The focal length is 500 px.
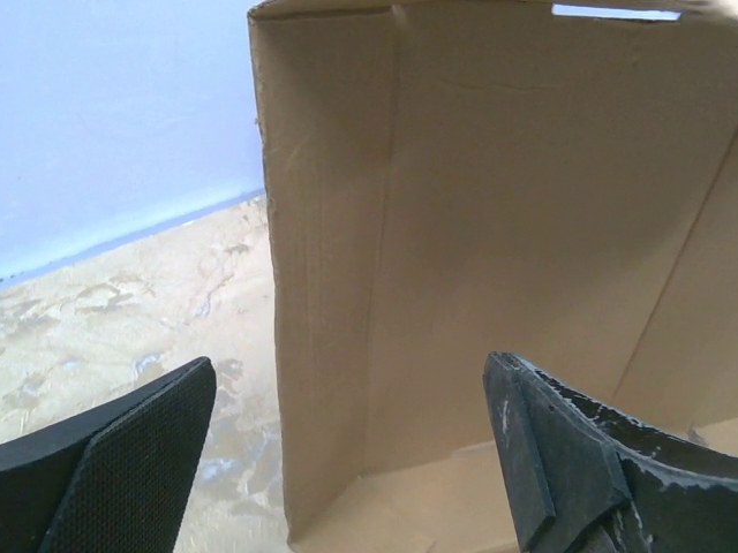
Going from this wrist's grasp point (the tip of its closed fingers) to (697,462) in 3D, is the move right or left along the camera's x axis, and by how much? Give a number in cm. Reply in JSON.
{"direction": "right", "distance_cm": 5.1}

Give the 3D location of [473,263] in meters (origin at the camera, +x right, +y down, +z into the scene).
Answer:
(0.046, -0.006, 0.215)

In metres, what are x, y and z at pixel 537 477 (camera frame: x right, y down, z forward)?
(0.039, 0.046, 0.111)

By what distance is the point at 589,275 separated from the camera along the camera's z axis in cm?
23.4

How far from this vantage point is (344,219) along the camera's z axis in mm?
181

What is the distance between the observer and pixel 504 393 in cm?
13.9

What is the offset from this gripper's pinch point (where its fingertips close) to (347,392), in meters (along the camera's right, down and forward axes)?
(-0.007, 0.031, 0.093)

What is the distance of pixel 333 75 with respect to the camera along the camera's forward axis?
0.149 meters

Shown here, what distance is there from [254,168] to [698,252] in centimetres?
48.9

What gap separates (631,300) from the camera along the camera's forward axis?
250mm

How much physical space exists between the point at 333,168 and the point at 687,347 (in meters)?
0.250

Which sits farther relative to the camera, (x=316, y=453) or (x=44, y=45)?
(x=44, y=45)

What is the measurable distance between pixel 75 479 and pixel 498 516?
0.269 meters

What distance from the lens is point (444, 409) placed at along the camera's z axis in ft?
0.919

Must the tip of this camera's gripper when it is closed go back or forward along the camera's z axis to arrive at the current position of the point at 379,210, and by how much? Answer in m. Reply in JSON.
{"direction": "forward", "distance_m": 0.038}

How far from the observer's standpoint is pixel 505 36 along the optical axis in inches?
6.17

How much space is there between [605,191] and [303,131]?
129mm

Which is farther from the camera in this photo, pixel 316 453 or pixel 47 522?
pixel 316 453

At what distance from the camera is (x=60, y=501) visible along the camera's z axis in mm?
77

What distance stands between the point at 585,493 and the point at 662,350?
0.239 metres

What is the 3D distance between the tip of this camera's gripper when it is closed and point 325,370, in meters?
0.076

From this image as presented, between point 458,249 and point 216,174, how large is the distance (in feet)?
1.394

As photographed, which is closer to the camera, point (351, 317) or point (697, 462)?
point (697, 462)

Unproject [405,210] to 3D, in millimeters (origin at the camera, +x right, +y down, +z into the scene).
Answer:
(14, -25, 190)

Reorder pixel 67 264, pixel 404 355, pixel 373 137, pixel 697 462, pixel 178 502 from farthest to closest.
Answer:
pixel 67 264
pixel 404 355
pixel 373 137
pixel 178 502
pixel 697 462

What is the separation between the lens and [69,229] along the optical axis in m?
0.452

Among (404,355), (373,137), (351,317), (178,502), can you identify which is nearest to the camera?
(178,502)
